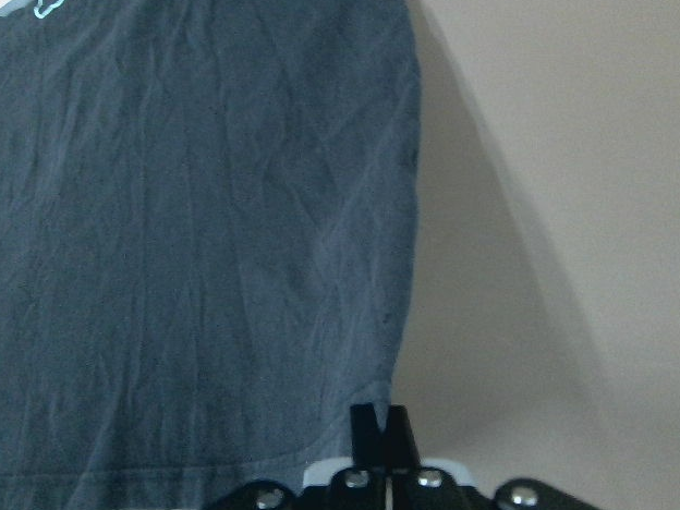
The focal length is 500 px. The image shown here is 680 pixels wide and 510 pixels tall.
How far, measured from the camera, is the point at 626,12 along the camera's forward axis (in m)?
0.219

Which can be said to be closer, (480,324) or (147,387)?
(480,324)

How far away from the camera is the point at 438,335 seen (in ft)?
0.676

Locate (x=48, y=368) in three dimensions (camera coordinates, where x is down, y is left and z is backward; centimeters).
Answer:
(7.0, 17.8, -30.8)

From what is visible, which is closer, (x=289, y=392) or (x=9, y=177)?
(x=289, y=392)

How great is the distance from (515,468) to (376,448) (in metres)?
0.080

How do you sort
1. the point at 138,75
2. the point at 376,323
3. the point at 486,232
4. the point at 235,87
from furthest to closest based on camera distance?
the point at 138,75 > the point at 235,87 > the point at 486,232 > the point at 376,323

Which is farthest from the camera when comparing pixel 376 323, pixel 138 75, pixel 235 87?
pixel 138 75

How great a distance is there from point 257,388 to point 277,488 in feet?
0.553

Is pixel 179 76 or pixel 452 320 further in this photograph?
pixel 179 76

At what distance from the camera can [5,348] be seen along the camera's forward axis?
0.329 meters

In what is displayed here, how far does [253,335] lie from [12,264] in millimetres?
201

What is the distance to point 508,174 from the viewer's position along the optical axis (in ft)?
0.734

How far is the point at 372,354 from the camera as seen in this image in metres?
0.176

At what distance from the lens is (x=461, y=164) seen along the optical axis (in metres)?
0.233

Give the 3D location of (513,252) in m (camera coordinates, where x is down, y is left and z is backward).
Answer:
(-0.001, -0.071, -0.207)

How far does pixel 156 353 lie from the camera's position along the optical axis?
0.982 feet

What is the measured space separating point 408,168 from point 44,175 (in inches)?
11.80

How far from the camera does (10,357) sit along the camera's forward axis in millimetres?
323

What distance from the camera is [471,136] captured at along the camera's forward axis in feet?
0.773

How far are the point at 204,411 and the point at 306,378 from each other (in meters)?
0.064

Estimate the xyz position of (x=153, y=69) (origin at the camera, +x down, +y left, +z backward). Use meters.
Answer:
(-0.136, 0.137, -0.369)

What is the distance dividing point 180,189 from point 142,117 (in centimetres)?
7.9
